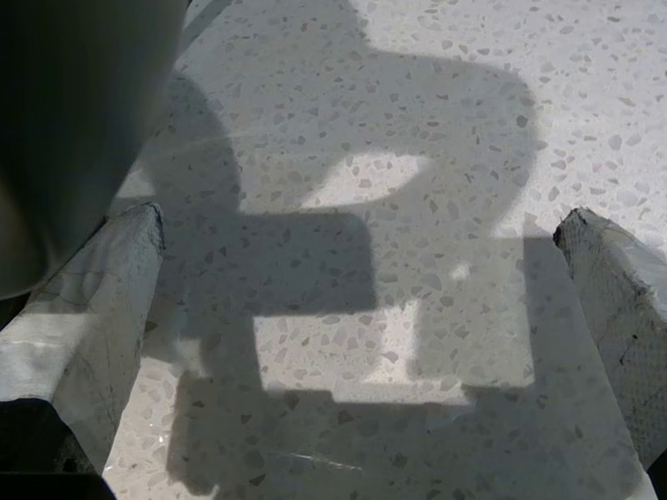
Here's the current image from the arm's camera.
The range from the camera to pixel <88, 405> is 84 millimetres.
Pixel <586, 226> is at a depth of 120 millimetres.
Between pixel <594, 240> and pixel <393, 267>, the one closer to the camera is pixel <594, 240>.
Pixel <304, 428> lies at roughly 145 millimetres from the camera.
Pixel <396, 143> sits 178 millimetres from the camera.
